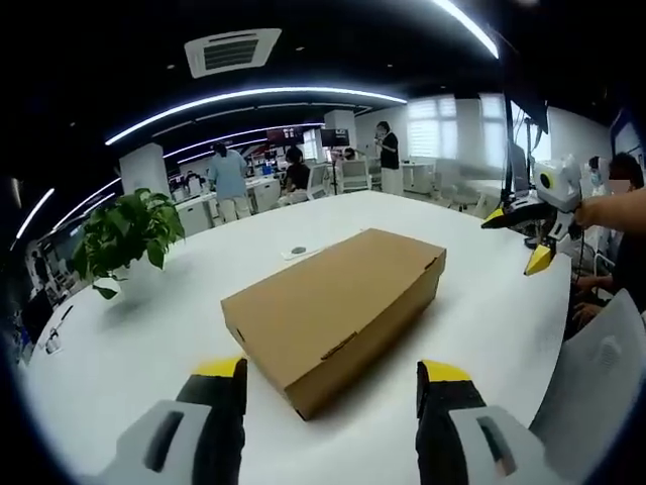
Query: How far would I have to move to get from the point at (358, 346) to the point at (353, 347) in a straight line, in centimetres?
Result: 1 cm
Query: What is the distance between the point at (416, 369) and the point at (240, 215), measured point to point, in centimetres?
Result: 283 cm
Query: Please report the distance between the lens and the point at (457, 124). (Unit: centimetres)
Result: 319 cm
